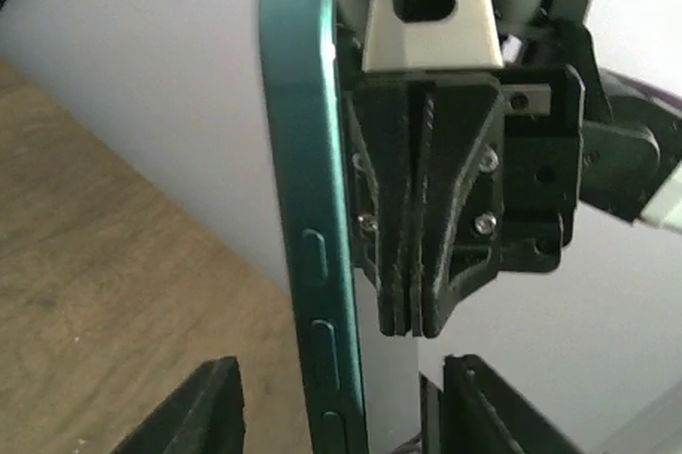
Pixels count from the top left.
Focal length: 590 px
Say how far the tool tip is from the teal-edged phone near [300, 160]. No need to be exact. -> Close to 4 centimeters.
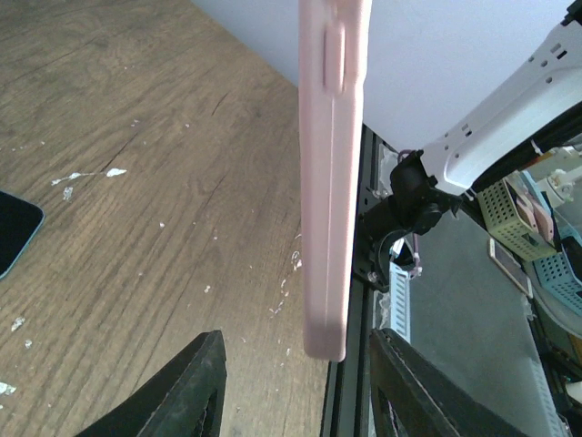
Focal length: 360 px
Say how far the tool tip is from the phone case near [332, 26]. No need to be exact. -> Close to 8 centimeters.
